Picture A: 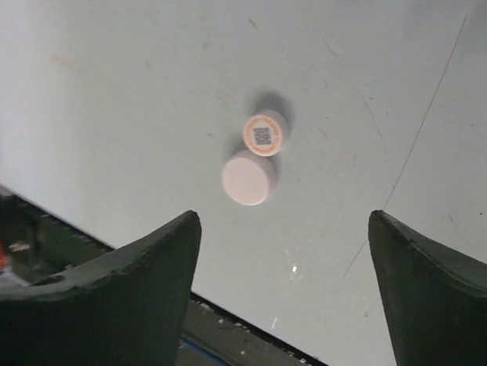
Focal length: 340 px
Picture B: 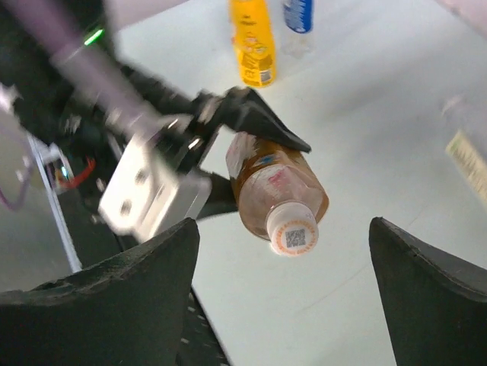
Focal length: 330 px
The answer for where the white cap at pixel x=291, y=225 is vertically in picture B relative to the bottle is down.
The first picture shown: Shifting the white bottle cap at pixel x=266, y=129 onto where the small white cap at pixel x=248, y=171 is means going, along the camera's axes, 1.4 cm left, 2.7 cm down and 1.7 cm forward.
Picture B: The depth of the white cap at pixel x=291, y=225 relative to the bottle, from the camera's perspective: closer.
